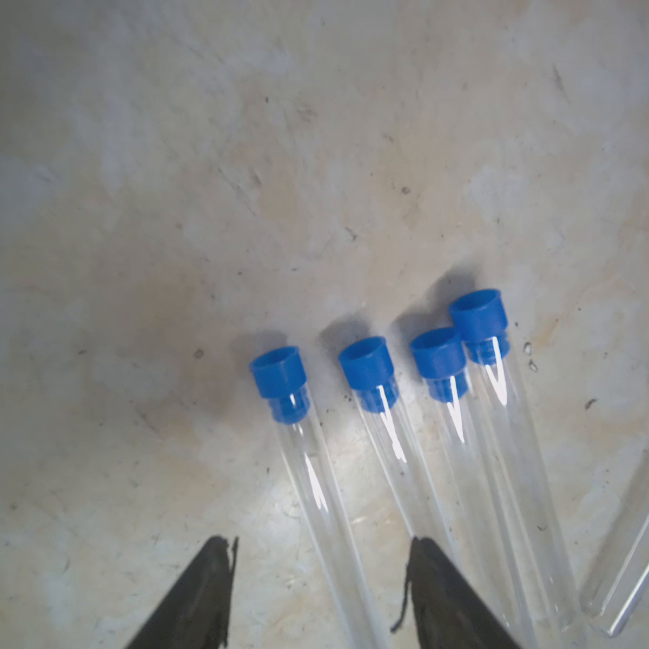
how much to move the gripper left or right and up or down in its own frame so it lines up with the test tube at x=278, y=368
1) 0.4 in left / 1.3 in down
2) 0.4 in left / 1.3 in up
2
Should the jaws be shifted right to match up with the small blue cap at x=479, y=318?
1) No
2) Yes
2
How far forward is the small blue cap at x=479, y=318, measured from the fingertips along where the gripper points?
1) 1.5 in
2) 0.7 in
1
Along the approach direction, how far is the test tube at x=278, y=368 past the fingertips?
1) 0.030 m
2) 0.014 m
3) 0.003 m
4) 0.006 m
1
